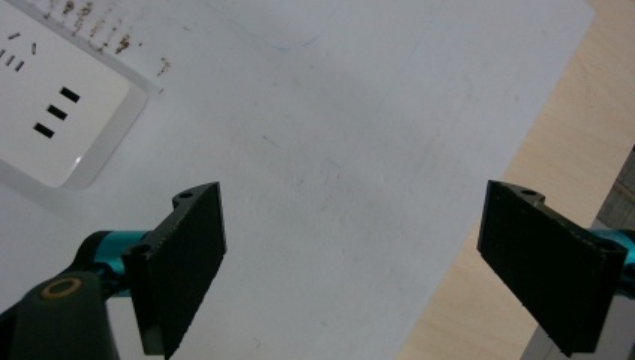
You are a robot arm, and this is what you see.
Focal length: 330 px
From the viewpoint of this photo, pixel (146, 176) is 9.5 inches away.
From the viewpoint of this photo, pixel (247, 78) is 9.9 inches away.
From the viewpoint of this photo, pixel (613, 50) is 11.6 inches away.
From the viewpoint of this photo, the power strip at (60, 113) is 8.3 inches away.
